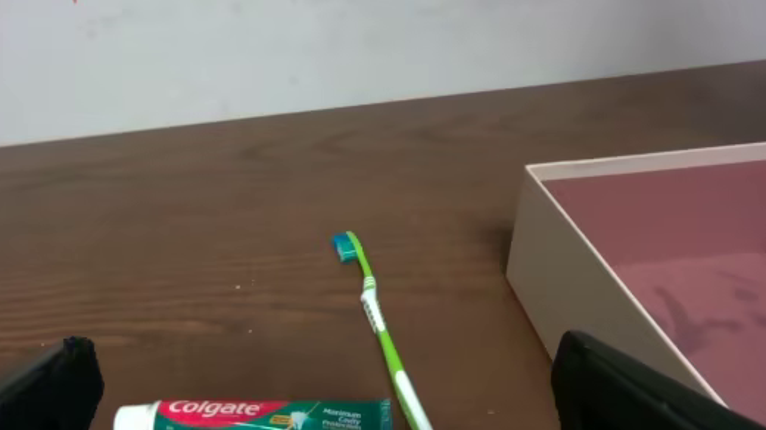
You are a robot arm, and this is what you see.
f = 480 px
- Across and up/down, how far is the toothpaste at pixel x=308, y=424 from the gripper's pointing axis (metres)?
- Left by 0.003 metres / down by 0.143 metres.
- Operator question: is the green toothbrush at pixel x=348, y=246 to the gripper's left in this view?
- No.
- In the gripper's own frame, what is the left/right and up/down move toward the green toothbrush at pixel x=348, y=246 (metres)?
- Right by 0.026 metres / down by 0.133 metres.
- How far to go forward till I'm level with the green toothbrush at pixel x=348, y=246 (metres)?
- Roughly 0.247 metres.
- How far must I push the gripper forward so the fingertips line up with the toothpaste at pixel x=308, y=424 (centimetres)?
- Roughly 9.5 centimetres.
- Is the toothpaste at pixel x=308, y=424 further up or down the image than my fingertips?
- Down.
